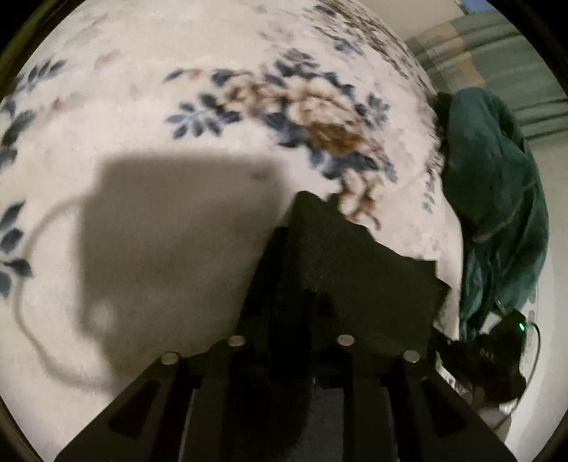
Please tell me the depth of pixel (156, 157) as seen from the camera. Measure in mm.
92 millimetres
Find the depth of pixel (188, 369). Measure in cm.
6.5 centimetres
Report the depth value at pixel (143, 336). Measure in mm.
80 millimetres
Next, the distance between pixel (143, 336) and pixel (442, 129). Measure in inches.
26.6 inches
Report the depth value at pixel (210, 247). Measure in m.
0.107 metres
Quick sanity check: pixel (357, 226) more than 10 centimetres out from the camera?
Yep
